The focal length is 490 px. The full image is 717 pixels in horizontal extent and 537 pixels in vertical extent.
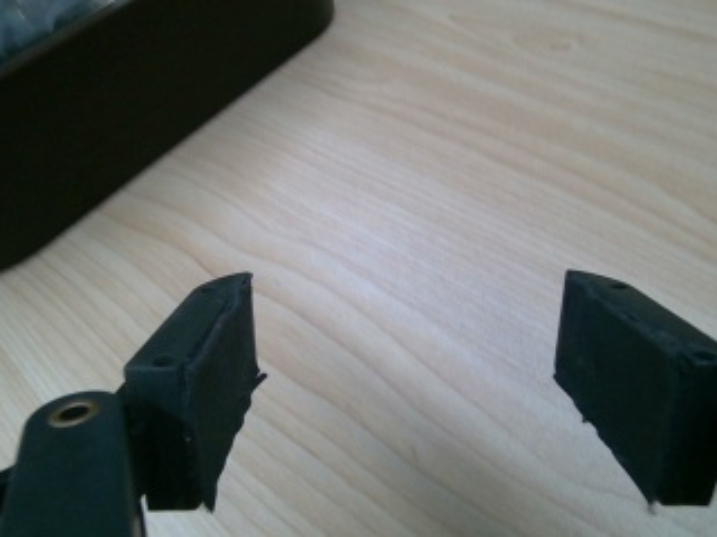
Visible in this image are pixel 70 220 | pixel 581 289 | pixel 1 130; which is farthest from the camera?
pixel 70 220

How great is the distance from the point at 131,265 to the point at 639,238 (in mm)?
191

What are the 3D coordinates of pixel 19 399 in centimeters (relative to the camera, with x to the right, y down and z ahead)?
(-11.5, 4.5, 16.5)

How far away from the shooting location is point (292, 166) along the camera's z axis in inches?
8.33

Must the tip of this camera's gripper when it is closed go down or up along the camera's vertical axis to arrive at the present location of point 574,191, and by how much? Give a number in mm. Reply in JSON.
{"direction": "up", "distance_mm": 38}

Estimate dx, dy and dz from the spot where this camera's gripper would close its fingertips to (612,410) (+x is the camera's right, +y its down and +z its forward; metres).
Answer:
(0.033, 0.016, -0.030)

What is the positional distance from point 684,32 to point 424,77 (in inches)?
5.00

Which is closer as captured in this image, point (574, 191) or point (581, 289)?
point (581, 289)

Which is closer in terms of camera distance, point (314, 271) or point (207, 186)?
point (314, 271)

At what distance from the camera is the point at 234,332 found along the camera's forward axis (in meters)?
0.085

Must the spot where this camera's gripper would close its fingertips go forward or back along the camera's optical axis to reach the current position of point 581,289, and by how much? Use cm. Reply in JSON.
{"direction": "back", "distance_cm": 2.1}

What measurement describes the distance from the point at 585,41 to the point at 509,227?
0.406 feet

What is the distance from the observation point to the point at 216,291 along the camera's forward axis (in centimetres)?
9.0

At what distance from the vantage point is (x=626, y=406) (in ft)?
0.258

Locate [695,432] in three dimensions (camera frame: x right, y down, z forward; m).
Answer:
(0.048, 0.024, 0.069)

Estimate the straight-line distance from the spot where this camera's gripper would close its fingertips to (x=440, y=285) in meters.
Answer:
0.061

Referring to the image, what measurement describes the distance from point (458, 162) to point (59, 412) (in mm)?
172

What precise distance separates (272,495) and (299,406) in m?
0.026

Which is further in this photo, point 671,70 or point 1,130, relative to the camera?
point 671,70

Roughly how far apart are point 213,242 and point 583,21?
8.42 inches

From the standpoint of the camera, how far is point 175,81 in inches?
8.27

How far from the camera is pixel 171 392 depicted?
0.065 metres

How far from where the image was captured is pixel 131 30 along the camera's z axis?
0.607ft

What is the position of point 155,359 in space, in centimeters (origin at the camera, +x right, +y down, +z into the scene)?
(-2.8, 1.3, 6.7)

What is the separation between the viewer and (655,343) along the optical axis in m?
0.071

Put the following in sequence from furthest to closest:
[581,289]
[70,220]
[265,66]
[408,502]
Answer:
[265,66] > [70,220] > [408,502] > [581,289]

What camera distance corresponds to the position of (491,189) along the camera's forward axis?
7.54 inches
